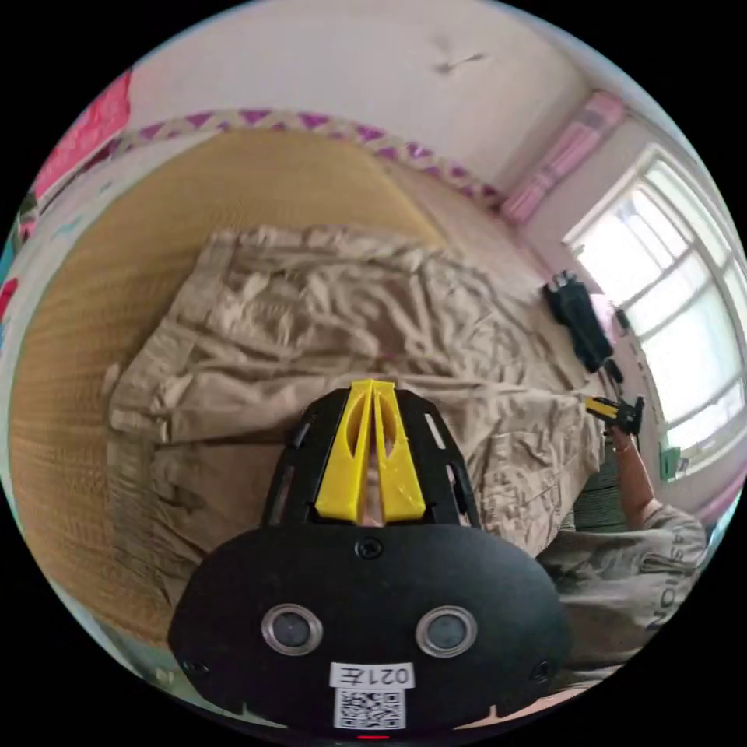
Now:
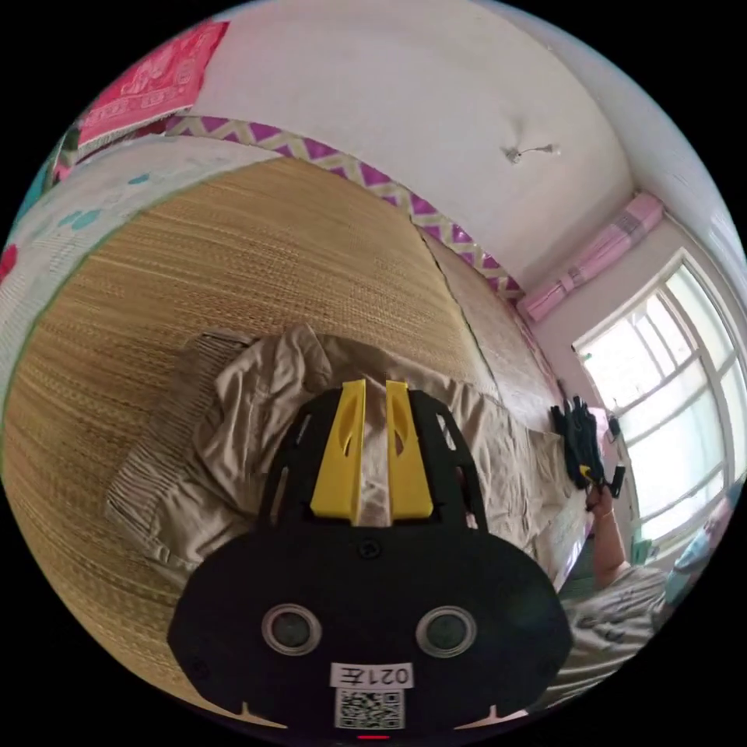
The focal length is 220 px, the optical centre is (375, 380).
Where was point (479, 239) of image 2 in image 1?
[439, 150]
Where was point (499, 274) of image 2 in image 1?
[471, 182]
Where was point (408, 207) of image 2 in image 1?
[357, 137]
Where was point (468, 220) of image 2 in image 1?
[422, 136]
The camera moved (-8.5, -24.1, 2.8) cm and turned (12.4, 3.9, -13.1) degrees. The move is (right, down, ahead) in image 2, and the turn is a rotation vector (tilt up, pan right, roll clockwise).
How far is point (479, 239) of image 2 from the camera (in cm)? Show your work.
Match in image 1: (439, 150)
Lens distortion: too large to triangulate
Estimated depth ≈ 170.2 cm
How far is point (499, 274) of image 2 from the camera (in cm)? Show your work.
Match in image 1: (471, 182)
Lens distortion: too large to triangulate
Estimated depth ≈ 203.1 cm
